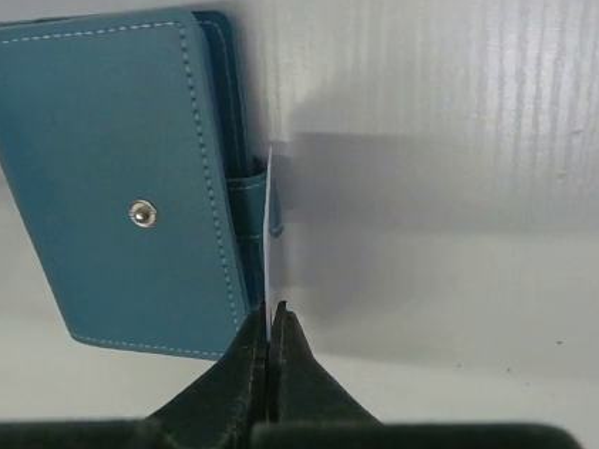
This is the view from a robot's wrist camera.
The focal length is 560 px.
distance camera to the surface at column 148, row 338 (inches) ... 7
viewer distance to the surface at column 423, row 402 (inches) ... 8
viewer distance to the surface at column 559, row 139 (inches) ... 6
